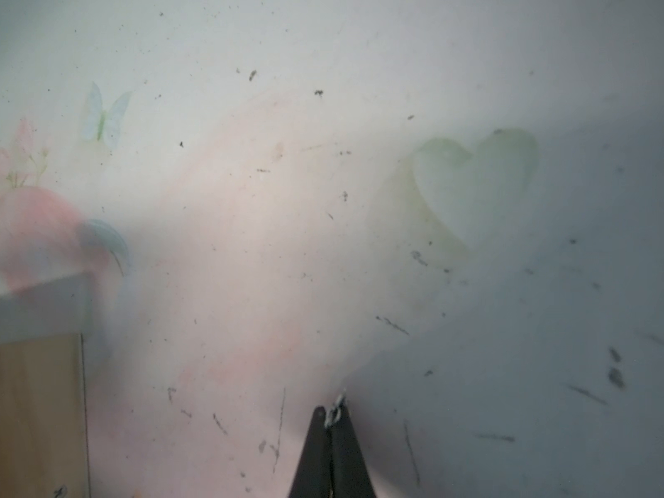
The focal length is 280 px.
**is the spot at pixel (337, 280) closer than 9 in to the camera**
Yes

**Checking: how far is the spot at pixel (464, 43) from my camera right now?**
9 cm

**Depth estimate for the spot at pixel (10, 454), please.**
12 cm

